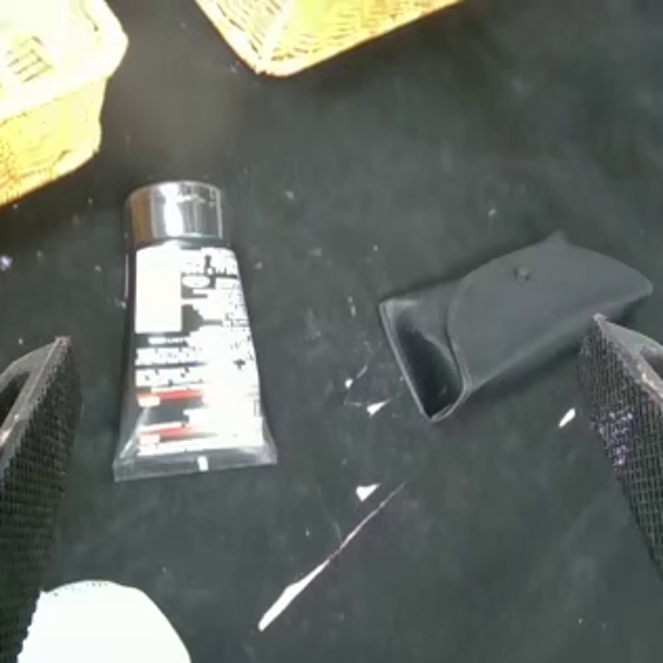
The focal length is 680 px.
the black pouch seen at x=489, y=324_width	2.6 in.
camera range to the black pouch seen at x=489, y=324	14.6 in.
